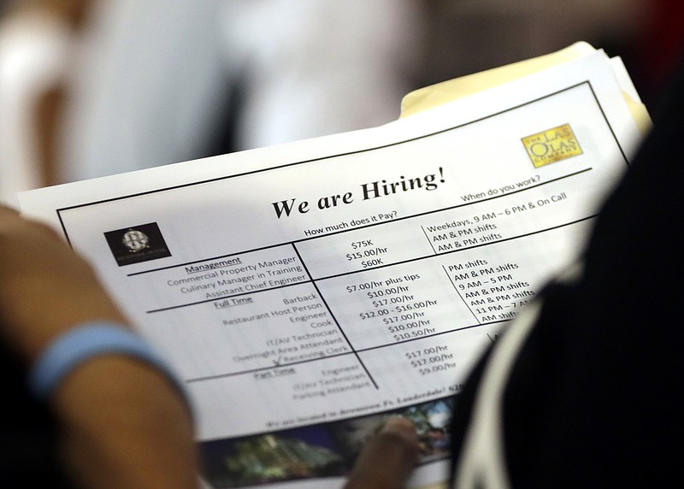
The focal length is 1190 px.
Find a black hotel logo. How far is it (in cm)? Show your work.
Position in the image: (137, 244)
Edge pixels: (108, 244), (165, 244)
Size in the image = 165 - 108 = 57 px
True size ≈ 2.1 cm
Distance = focal length * true size / size in the image = 1190 * 2.1 / 57 = 43.8 cm
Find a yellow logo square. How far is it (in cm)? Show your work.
Position in the image: (551, 145)
Edge pixels: (527, 150), (576, 140)
Size in the image = sqrt((576 - 527)^2 + (150 - 140)^2) = 50 px
True size ≈ 1.9 cm
Distance = focal length * true size / size in the image = 1190 * 1.9 / 50 = 45.2 cm
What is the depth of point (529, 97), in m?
0.448
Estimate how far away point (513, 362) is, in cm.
29.6
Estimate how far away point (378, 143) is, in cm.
44.3
